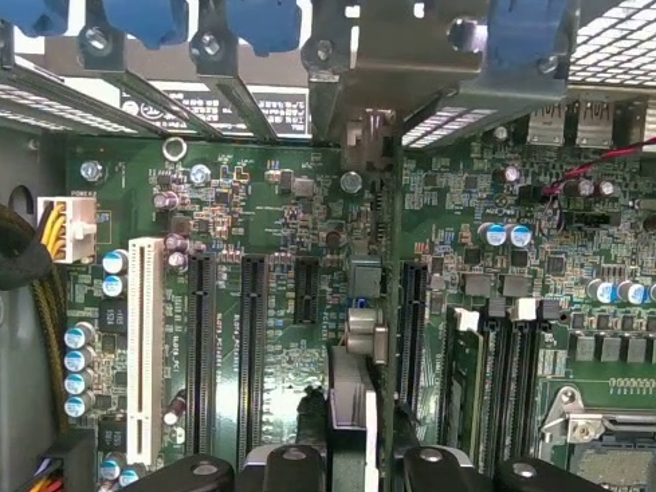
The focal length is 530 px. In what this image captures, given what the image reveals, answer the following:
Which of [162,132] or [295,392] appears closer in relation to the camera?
[162,132]

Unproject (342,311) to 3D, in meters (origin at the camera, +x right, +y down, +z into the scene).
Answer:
(0.006, 0.026, 0.212)

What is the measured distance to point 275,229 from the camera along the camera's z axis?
8.23 inches

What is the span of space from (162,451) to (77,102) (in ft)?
0.470

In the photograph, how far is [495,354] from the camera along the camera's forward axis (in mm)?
212

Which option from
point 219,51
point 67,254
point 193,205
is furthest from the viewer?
point 193,205

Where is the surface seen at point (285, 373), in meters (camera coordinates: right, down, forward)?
(-0.017, 0.051, 0.213)

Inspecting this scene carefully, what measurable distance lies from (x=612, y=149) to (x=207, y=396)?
18.3 centimetres

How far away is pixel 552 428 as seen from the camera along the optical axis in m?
0.216

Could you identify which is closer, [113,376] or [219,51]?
[219,51]

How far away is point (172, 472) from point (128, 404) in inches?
5.08

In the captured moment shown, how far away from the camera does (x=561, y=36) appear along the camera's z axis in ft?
0.319

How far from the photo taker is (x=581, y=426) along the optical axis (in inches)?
8.33

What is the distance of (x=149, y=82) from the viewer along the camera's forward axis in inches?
4.35

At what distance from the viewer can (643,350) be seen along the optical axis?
20.9cm

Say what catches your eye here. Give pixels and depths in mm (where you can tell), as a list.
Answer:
- gpu [354,385]
- green motherboard [290,191]: 208 mm

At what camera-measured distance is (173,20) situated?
0.086m

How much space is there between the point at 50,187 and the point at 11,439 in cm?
9.5
